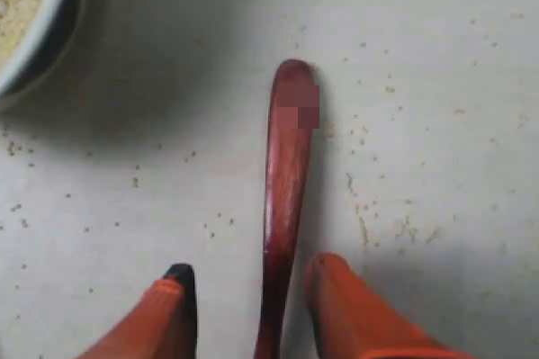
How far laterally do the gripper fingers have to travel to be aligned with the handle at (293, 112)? 0.5 in to the right
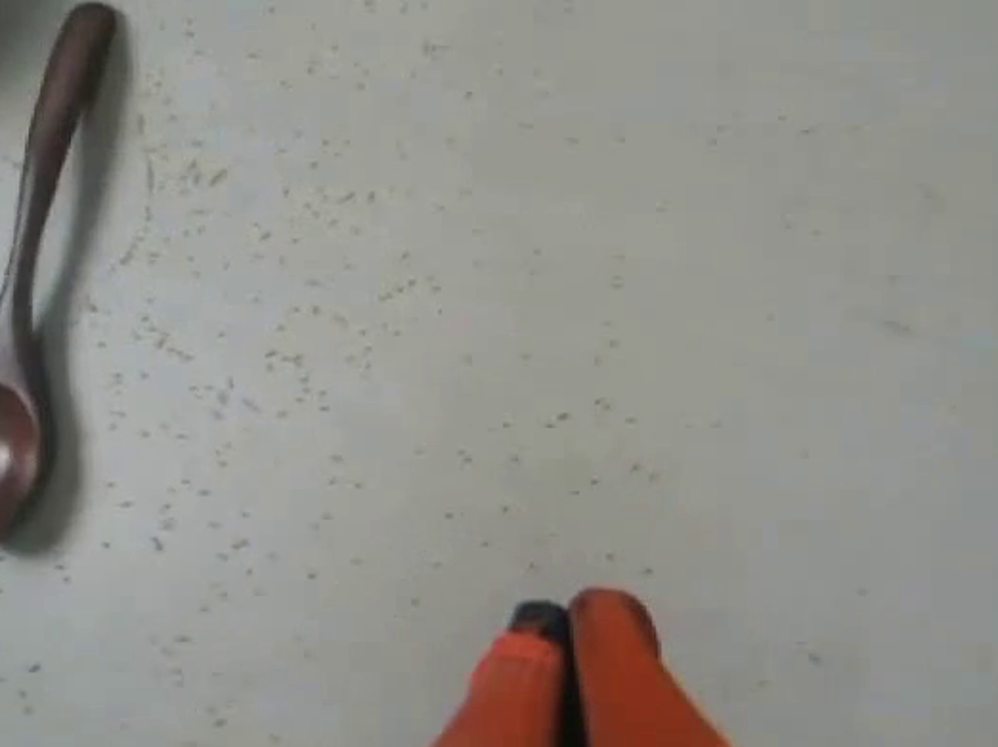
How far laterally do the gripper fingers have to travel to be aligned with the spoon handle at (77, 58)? 6.0 in to the left
